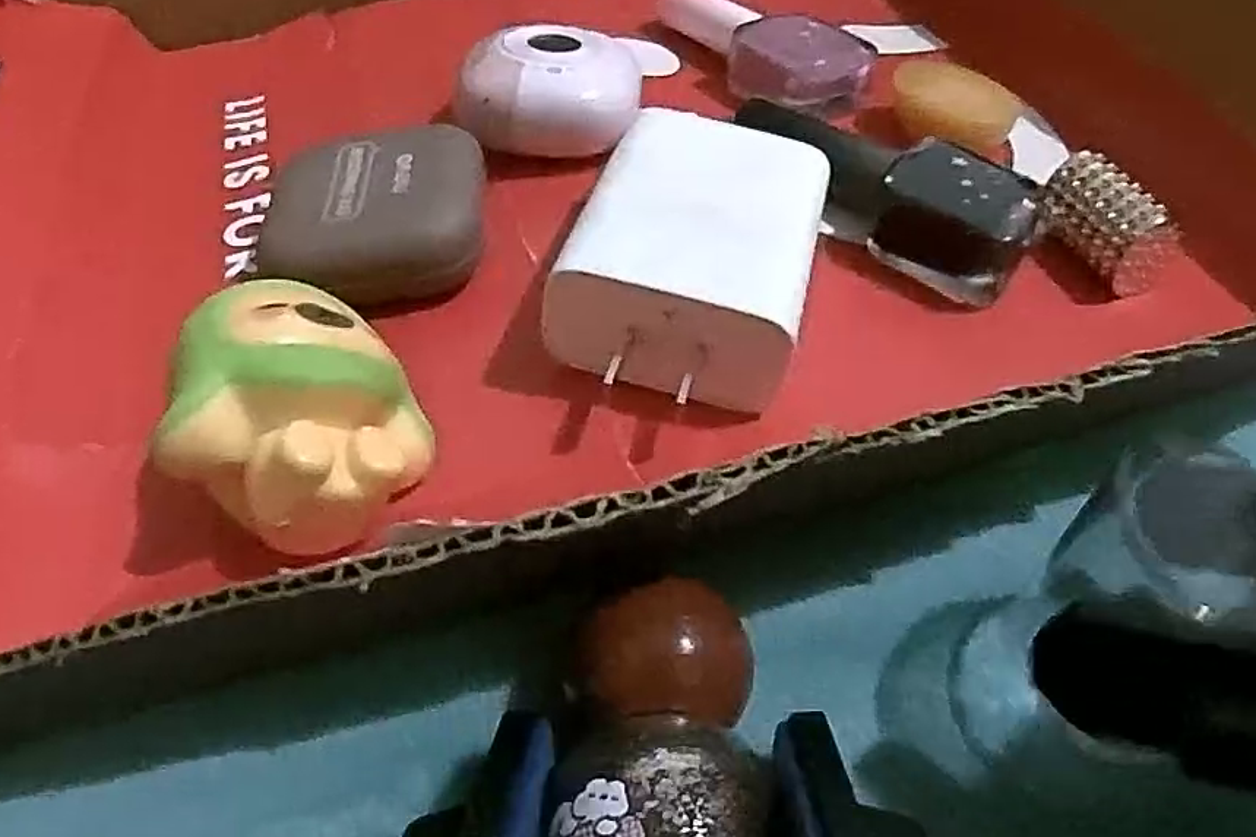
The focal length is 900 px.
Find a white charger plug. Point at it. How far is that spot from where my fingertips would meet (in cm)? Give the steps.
Where the fingertips would meet: at (656, 746), depth ≈ 13.1 cm
White charger plug: at (689, 259), depth ≈ 15.3 cm
Forward = object depth − fingertip depth = 15.3 − 13.1 = 2.2 cm
Right of the fingertips ≈ 0.6 cm
Down from the fingertips ≈ -7.8 cm
Distance = √(forward² + right² + down²) = √(2.2² + 0.6² + (-7.8)²) = 8.1 cm
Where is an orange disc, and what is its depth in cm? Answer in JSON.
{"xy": [959, 106], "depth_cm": 22.1}
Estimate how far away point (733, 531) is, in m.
0.140
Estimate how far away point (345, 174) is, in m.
0.175
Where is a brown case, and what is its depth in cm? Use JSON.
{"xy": [375, 215], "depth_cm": 16.8}
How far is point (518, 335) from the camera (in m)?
0.175
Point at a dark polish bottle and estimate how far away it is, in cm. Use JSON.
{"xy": [945, 208], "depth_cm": 18.1}
